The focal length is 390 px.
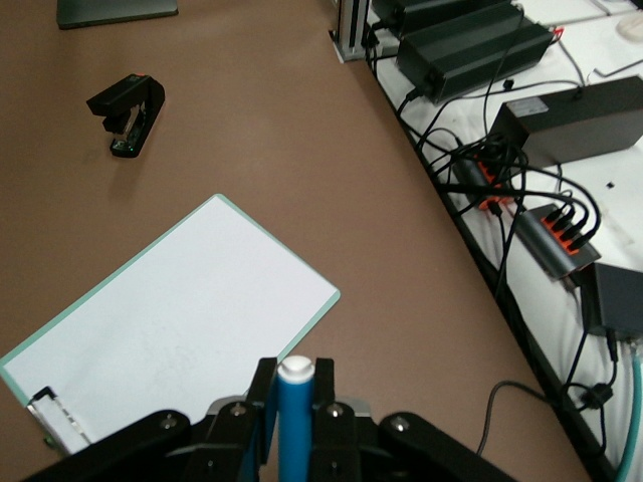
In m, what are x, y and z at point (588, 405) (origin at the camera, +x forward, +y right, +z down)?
(0.401, 0.275, 0.169)

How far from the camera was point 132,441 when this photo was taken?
0.337 feet

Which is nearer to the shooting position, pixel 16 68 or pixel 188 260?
pixel 188 260

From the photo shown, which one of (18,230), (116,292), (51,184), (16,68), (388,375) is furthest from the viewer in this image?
(16,68)

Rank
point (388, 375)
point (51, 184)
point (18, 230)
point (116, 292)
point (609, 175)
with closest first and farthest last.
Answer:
point (388, 375)
point (116, 292)
point (18, 230)
point (51, 184)
point (609, 175)

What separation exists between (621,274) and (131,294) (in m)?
0.58

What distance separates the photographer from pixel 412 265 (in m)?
0.48

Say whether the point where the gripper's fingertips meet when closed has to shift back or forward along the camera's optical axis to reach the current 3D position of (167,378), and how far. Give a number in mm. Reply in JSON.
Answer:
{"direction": "forward", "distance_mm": 240}

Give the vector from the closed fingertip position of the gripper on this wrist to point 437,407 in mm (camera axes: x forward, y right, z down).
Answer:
(236, 128, 110)

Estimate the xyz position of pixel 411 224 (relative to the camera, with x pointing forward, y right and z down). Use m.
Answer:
(0.514, 0.115, -0.024)

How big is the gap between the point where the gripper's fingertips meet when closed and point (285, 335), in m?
0.27

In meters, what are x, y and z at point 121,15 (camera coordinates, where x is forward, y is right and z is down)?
(0.720, -0.379, -0.425)

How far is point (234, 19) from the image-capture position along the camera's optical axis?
0.74m

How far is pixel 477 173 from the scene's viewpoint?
20.90 inches

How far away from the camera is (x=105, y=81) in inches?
25.16

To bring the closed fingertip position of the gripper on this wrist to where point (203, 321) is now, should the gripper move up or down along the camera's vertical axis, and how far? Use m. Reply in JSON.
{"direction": "down", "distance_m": 0.029}

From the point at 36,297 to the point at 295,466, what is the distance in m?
0.45

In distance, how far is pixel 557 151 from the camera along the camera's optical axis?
1.805 feet

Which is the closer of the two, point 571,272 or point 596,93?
point 571,272

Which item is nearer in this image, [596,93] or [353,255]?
[353,255]

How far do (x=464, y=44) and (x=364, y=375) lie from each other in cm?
55.1

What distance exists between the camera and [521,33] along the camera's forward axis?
657 millimetres

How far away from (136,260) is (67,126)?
0.919 ft

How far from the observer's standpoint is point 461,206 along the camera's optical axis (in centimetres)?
54.0

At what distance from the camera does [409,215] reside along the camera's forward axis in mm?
522

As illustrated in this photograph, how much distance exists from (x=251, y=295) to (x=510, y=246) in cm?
33.9

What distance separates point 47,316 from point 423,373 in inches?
16.65
